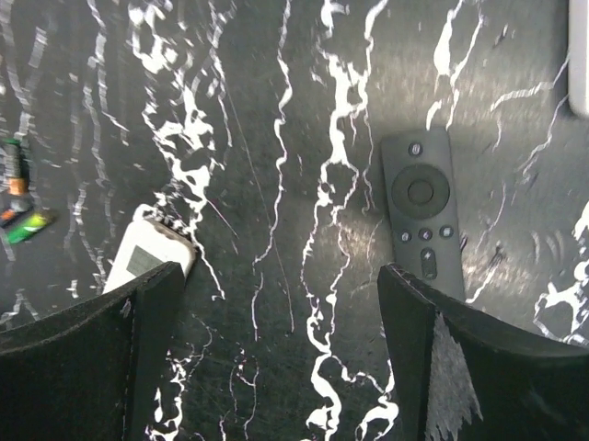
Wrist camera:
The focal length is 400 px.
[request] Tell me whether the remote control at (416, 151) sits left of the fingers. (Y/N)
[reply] N.
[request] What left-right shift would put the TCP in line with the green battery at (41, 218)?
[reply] Left: 19.0 centimeters.
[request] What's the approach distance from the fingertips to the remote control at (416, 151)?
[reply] 9.3 centimeters.
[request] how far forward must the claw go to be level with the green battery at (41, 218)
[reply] 12.2 centimeters.
